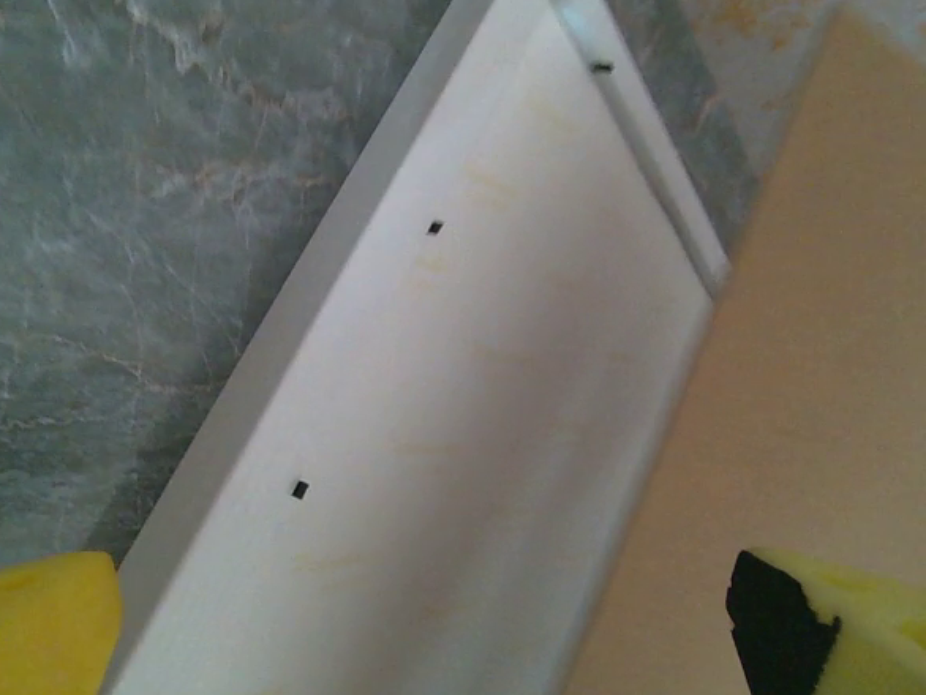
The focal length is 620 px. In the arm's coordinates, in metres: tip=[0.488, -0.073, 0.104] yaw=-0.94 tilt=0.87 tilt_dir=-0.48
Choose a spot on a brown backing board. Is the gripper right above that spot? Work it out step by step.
Brown backing board: pixel (795, 449)
Going straight down, the gripper lands at: (190, 479)
Offset right in the picture ≈ 0.108 m
Offset up in the picture ≈ 0.003 m
Picture right, in the arm's axes = (cos(yaw), sin(yaw)) = (cos(-0.94), sin(-0.94)) = (0.590, -0.808)
Picture up, in the arm's axes = (-sin(yaw), cos(yaw)) = (0.808, 0.590)
Move = offset right * picture right + offset up * picture up = 0.108 * (0.590, -0.808) + 0.003 * (0.808, 0.590) = (0.066, -0.085) m
New position = tip + move = (0.488, -0.073) + (0.066, -0.085) = (0.554, -0.158) m
Distance to move = sqrt(0.066^2 + (-0.085)^2) = 0.108 m
Lined up (within 0.02 m)? 0.108 >= 0.02, so no
